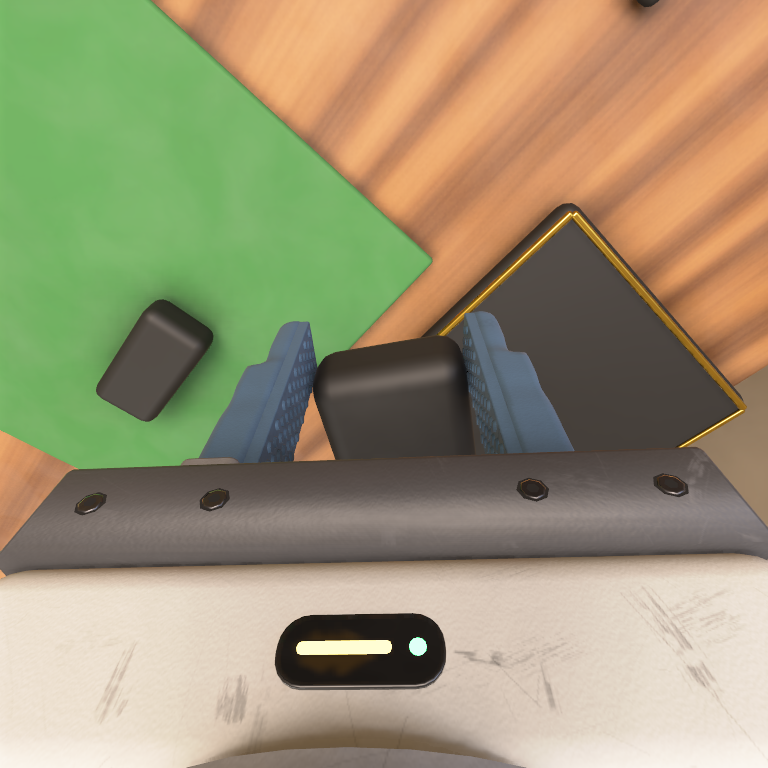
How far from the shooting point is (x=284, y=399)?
12.3 cm

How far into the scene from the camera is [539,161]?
0.263m

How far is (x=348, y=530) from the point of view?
6.6 centimetres

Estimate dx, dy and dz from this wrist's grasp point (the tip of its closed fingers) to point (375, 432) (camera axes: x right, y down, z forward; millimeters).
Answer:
(-4, 32, -10)

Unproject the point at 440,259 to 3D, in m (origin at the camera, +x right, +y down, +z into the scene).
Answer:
(0.037, -0.081, 0.296)

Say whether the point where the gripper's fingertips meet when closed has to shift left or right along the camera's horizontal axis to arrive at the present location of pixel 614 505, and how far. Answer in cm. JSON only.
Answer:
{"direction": "right", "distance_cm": 3.2}

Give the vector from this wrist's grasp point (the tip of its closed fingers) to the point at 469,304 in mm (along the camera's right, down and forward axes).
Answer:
(54, -36, 129)

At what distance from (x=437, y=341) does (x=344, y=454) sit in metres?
0.051

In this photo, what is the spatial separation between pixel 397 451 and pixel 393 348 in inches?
1.41

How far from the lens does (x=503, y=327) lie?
0.301m

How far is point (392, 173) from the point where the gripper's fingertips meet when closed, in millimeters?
151

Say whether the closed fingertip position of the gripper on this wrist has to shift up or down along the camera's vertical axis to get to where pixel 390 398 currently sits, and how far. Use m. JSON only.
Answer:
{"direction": "down", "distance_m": 0.020}

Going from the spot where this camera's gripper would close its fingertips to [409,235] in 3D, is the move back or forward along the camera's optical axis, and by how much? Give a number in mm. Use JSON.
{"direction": "forward", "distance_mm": 124}

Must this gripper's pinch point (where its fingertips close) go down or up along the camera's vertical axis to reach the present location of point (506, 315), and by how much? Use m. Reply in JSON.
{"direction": "up", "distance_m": 0.029}

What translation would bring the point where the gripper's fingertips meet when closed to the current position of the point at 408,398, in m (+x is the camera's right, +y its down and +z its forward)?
(0.006, 0.020, -0.018)

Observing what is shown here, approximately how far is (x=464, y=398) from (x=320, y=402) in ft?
0.155

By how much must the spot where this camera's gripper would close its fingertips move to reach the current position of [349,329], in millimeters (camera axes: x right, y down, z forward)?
(-26, -23, 154)

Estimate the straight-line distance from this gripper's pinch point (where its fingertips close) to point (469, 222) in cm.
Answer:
15.5

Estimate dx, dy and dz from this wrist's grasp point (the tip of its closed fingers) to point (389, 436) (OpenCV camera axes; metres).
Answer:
(0.000, 0.033, -0.009)

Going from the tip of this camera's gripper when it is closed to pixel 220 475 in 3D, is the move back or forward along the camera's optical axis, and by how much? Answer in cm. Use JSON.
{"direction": "back", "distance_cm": 8.6}
